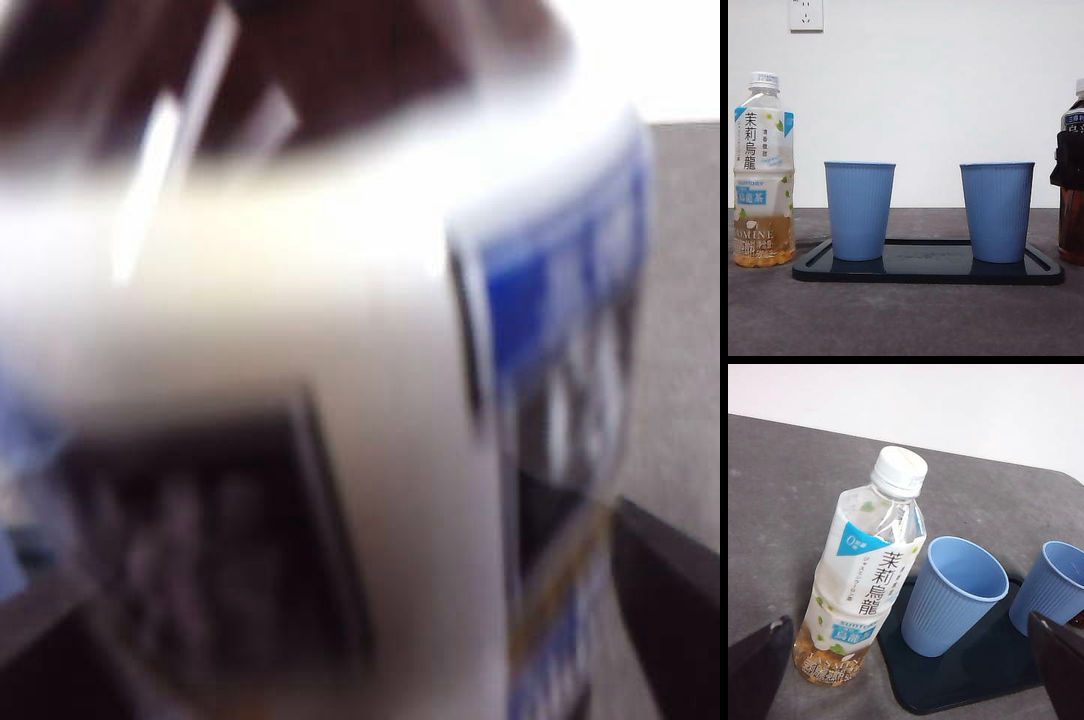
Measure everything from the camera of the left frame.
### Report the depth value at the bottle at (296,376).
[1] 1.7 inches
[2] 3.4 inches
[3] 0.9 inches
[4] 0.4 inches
[1]

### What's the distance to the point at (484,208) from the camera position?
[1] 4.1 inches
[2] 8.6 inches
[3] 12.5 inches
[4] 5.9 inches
[4]

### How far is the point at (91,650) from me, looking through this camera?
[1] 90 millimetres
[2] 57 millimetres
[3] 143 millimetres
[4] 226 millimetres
[1]

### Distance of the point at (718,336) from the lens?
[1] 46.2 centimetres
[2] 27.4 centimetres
[2]

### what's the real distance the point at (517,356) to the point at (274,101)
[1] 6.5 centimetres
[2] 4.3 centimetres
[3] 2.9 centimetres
[1]

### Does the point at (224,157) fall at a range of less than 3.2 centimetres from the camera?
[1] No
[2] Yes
[1]

